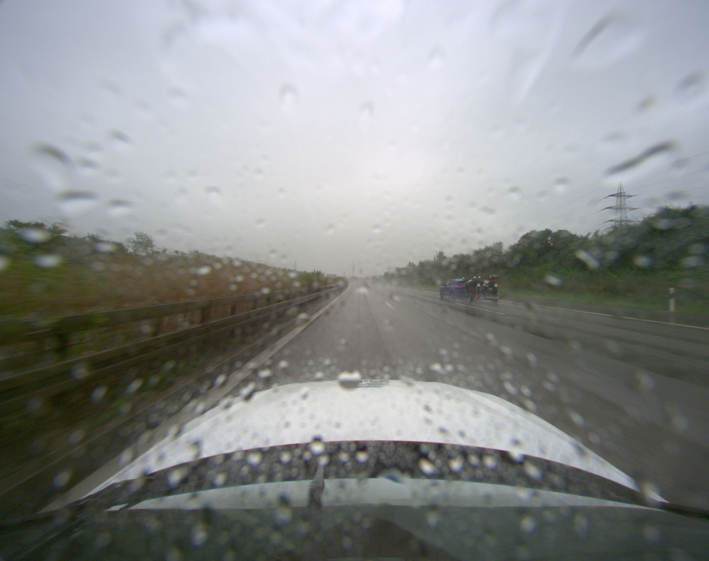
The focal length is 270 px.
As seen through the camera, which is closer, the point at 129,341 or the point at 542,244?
the point at 129,341

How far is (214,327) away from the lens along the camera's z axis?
4.97 m

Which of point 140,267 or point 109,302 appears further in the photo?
point 140,267

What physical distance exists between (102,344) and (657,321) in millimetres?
13575

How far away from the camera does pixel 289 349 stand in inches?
234

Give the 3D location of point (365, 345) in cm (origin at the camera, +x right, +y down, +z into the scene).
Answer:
(15, 154, 620)

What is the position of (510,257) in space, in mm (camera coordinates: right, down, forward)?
(19815, -2704, 34758)

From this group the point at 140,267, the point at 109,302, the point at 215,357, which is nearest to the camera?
the point at 109,302

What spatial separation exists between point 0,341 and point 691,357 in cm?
962

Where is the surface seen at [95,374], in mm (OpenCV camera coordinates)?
(-2903, 1038, 2922)

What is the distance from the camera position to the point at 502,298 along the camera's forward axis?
1513 cm

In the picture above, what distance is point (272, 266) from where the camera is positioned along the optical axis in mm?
10211

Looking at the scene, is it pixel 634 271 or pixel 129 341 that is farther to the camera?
pixel 634 271

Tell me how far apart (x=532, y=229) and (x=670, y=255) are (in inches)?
507

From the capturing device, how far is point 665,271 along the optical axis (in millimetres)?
16184

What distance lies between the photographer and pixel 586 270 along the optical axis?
23532 millimetres

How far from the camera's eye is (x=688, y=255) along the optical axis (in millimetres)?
15922

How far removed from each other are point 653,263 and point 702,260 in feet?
9.25

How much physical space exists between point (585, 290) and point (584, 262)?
478 centimetres

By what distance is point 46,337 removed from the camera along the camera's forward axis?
2577mm

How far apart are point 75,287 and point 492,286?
1832cm

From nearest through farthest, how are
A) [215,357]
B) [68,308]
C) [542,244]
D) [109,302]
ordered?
[68,308], [109,302], [215,357], [542,244]

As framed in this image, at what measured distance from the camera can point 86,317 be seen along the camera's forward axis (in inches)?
114
